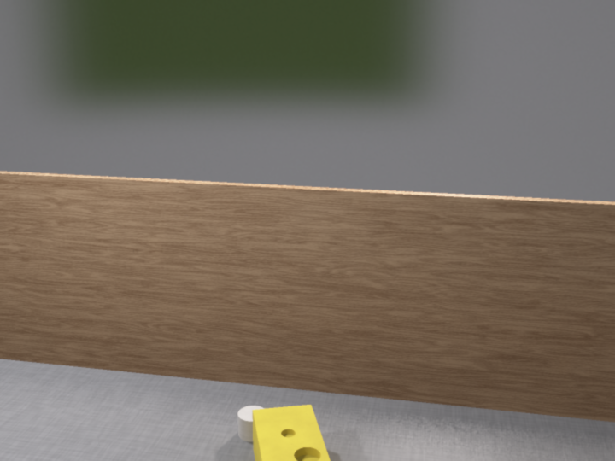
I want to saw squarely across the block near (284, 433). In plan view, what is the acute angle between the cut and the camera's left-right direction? 10 degrees.
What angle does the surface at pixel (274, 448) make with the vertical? 90 degrees.
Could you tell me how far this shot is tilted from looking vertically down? 73 degrees.
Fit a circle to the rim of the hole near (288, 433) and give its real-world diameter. 1.8 cm.
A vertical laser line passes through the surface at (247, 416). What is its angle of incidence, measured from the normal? 2 degrees.
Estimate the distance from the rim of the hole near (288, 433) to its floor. 0.7 cm.
